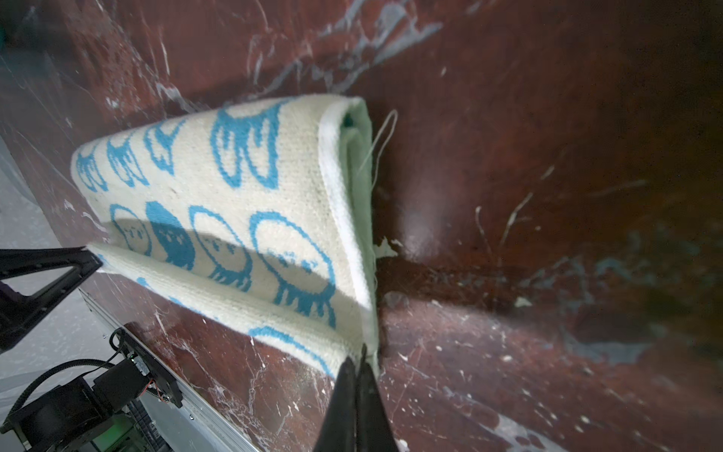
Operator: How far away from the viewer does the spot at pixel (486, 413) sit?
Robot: Approximately 0.111 metres.
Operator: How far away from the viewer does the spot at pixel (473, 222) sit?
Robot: Approximately 0.085 metres.
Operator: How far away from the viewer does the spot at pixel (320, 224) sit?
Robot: Approximately 0.099 metres.
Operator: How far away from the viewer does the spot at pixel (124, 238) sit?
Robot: Approximately 0.224 metres.
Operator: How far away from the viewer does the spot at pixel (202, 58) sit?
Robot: Approximately 0.122 metres.
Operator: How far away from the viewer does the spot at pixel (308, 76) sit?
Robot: Approximately 0.097 metres.
